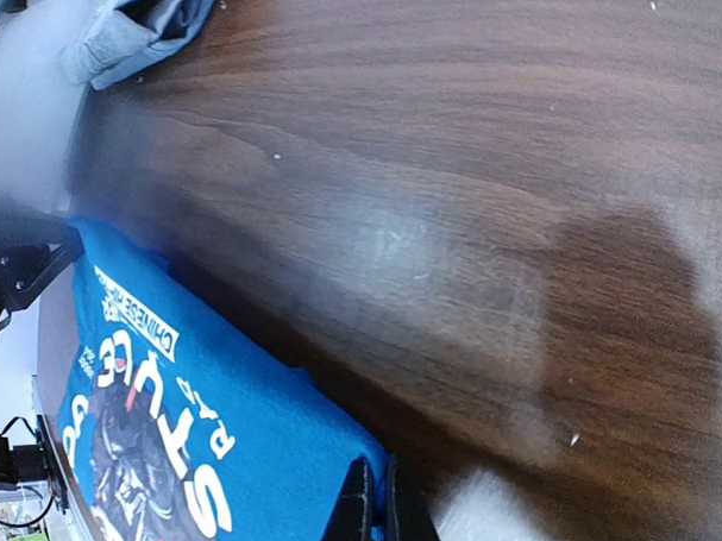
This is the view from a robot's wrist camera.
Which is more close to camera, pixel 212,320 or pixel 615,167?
pixel 615,167
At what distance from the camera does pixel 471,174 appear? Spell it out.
eleven centimetres
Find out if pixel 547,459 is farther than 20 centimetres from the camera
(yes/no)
no
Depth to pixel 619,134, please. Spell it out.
nine centimetres
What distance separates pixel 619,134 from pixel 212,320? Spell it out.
sixteen centimetres
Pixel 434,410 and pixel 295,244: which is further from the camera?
pixel 295,244
